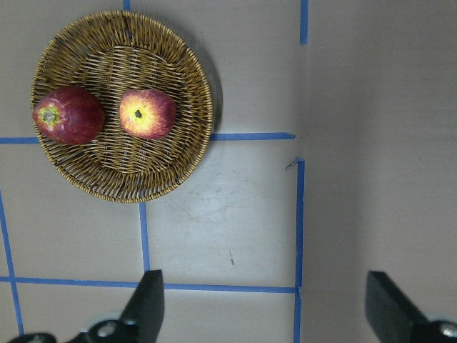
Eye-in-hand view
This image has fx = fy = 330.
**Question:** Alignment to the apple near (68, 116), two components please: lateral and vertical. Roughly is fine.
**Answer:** Left by 22 centimetres, up by 5 centimetres.

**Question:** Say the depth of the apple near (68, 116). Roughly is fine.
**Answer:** 41 centimetres.

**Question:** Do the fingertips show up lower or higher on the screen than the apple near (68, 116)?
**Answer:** Lower.

